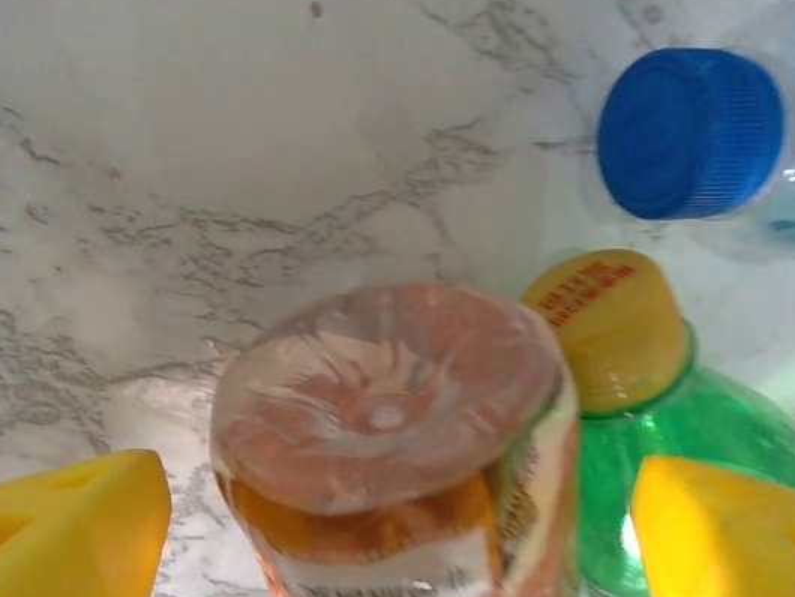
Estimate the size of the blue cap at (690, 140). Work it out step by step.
True size ≈ 3.0 cm
Endpoints: (690, 50), (690, 216)
Size in the image = 216 - 50 = 166 px
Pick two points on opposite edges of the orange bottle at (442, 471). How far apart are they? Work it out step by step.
True size ≈ 5.6 cm
Endpoints: (215, 471), (575, 471)
Size in the image = 575 - 215 = 360 px
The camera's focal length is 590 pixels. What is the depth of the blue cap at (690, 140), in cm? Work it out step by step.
Depth = focal length · true size / size in the image = 590 · 3.0 / 166 = 10.7 cm
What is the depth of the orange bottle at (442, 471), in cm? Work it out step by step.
Depth = focal length · true size / size in the image = 590 · 5.6 / 360 = 9.2 cm
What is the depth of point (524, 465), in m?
0.084
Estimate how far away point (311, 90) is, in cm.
11.2
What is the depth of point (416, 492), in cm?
7.9
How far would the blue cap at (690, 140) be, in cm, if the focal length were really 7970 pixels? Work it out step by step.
Depth = focal length · true size / size in the image = 7970 · 3.0 / 166 = 144.0 cm
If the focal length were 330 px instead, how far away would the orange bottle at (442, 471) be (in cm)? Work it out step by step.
Depth = focal length · true size / size in the image = 330 · 5.6 / 360 = 5.1 cm
